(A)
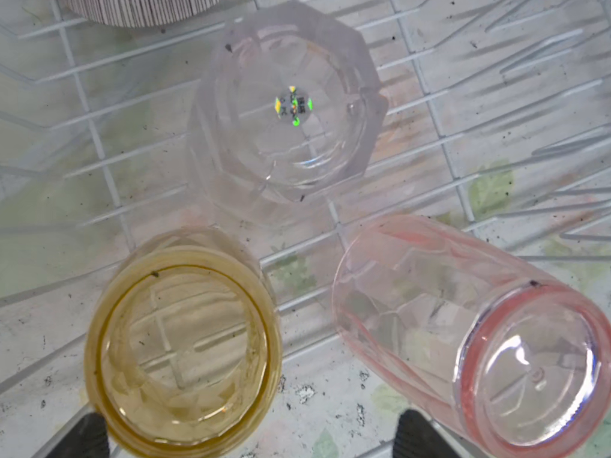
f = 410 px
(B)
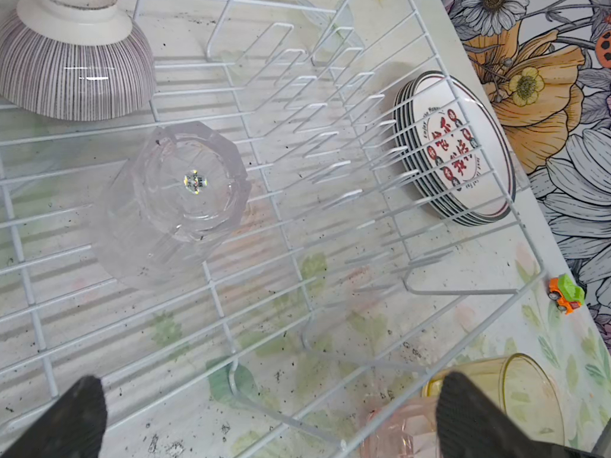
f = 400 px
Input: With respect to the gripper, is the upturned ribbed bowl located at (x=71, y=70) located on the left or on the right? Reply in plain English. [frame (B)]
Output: Left!
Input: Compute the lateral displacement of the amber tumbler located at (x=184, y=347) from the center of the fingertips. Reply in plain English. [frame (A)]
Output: Looks like 3.8 cm left.
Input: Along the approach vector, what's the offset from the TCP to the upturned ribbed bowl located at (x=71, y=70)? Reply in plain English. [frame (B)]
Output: Roughly 19.0 cm.
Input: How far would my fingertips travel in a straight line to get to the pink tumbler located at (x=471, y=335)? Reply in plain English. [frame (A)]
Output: 8.8 cm from the fingertips.
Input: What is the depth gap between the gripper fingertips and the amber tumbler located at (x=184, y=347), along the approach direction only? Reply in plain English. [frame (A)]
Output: Looks like 11.6 cm.
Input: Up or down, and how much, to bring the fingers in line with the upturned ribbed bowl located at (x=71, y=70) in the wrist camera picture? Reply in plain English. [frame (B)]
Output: Looks like 2.9 cm up.
